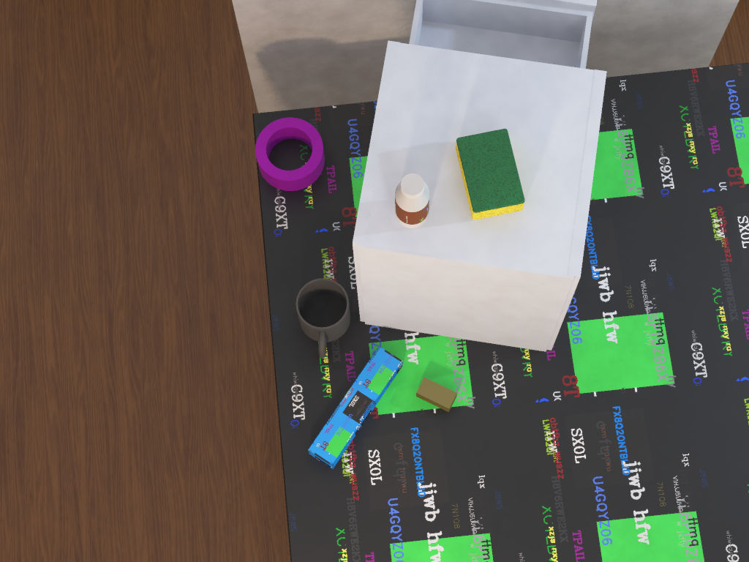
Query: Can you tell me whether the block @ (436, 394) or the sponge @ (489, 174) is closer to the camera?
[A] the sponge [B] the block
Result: A
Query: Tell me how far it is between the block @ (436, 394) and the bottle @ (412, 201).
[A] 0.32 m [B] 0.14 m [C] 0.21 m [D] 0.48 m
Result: D
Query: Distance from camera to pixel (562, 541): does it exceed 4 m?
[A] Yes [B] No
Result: B
